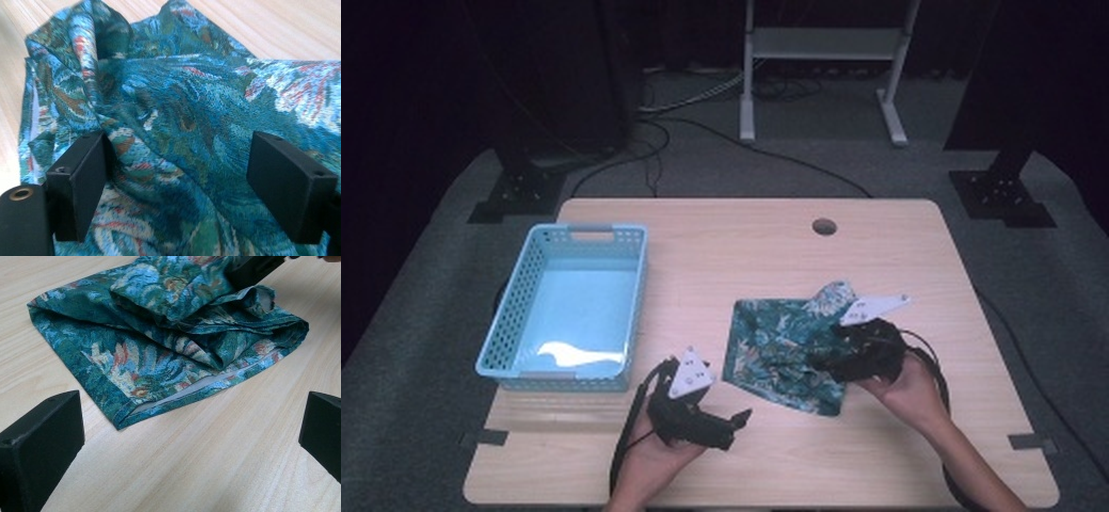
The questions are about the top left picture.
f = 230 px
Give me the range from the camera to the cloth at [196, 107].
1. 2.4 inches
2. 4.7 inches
2
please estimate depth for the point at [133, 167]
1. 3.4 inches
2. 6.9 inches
1
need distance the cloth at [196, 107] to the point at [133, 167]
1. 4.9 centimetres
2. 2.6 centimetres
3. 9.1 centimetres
1
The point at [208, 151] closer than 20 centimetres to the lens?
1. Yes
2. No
1
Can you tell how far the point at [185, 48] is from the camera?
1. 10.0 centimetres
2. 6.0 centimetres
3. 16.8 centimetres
3
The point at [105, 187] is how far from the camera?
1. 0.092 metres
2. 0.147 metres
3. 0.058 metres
1
